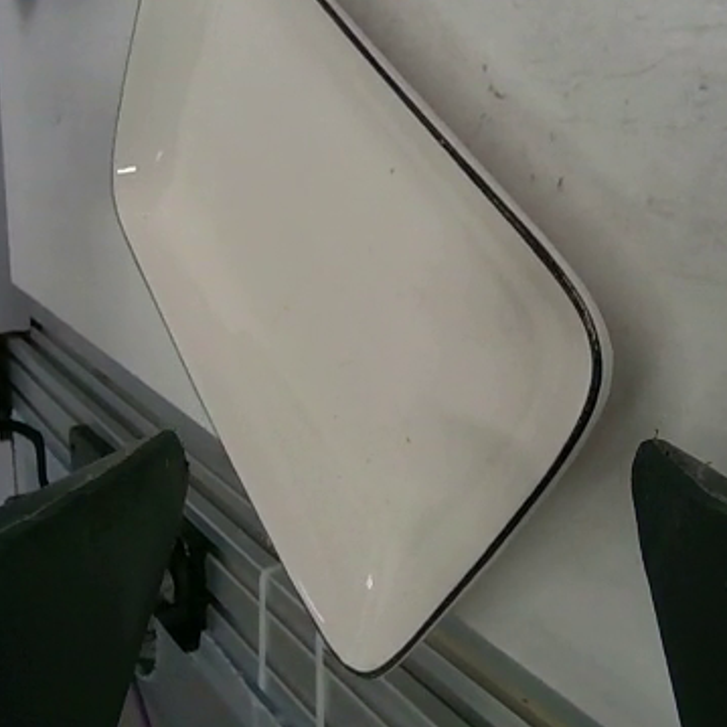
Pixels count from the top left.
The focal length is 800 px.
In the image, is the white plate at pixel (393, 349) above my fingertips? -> Yes.
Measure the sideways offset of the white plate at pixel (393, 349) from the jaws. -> Left by 0.4 inches.
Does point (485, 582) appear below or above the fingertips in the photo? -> Below.
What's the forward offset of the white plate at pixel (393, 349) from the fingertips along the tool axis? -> About 3.3 inches.
